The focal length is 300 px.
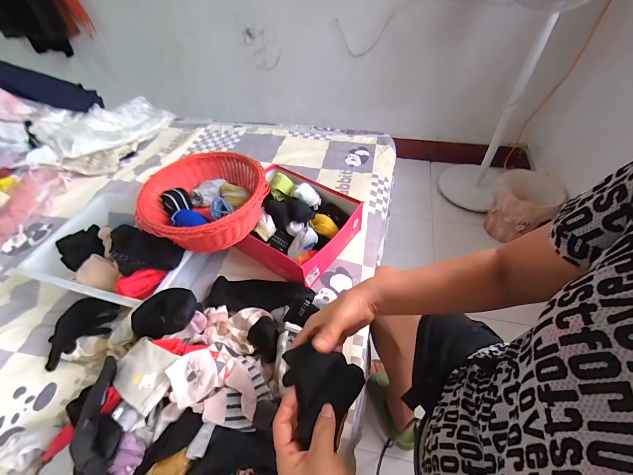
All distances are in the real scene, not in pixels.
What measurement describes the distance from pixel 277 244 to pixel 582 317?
0.61 metres

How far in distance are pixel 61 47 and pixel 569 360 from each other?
244.5 cm

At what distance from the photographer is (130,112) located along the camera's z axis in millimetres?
1254

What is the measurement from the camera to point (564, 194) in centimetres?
122.7

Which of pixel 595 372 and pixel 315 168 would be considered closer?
pixel 595 372

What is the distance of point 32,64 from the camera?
1687 mm

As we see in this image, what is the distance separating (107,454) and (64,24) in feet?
6.99

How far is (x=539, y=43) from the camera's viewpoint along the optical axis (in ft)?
3.40

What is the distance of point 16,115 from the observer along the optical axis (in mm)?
1008

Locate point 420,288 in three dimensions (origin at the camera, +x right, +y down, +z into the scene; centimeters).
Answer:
(14.1, 6.9, 40.6)

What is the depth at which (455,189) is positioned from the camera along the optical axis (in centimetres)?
155.3

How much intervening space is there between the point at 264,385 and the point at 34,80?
4.704ft

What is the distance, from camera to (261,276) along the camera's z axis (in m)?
0.75

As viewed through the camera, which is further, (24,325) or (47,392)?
(24,325)

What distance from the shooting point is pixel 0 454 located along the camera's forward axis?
1.635ft

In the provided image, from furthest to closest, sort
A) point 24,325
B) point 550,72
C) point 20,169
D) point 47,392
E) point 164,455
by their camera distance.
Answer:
point 550,72
point 20,169
point 24,325
point 47,392
point 164,455

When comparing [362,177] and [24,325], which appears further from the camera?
[362,177]

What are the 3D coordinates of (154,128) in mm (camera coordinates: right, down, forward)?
(-636, -429, 1173)

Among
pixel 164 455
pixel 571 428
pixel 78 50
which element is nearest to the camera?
pixel 571 428

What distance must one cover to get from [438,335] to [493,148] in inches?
52.33

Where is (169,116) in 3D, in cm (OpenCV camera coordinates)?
(-64.6, -53.0, 131.1)

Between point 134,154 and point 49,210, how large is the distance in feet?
1.10

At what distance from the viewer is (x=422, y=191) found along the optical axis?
5.172 feet
